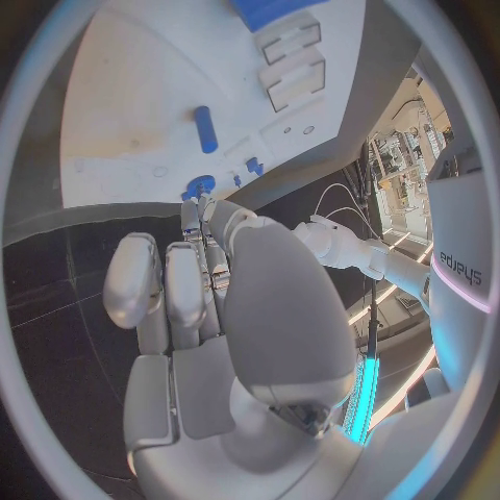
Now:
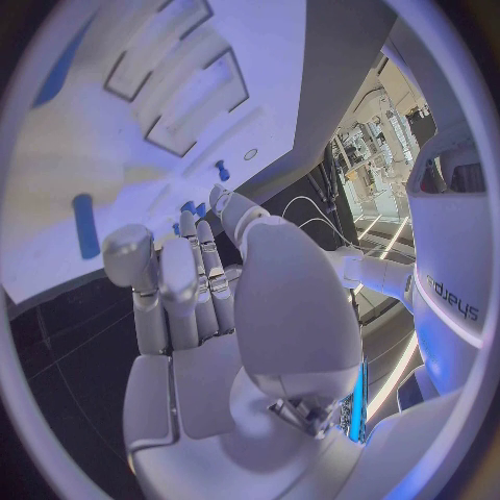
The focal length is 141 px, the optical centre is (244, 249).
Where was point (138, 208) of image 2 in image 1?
[219, 146]
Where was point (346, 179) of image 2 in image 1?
[379, 187]
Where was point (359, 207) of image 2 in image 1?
[389, 220]
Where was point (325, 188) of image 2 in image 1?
[359, 185]
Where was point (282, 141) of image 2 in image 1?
[331, 126]
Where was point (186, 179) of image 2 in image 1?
[261, 135]
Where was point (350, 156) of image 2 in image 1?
[385, 165]
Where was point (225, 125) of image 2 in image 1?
[300, 101]
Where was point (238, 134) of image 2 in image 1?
[305, 111]
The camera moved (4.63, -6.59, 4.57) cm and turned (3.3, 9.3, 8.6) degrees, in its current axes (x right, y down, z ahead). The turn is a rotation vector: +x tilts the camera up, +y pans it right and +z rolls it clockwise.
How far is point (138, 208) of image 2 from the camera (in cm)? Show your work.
In image 1: (219, 146)
Lens distortion: too large to triangulate
Depth by eye ≈ 14.6 cm
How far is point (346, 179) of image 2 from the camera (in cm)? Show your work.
In image 1: (379, 187)
Lens distortion: too large to triangulate
Depth by eye ≈ 268.9 cm
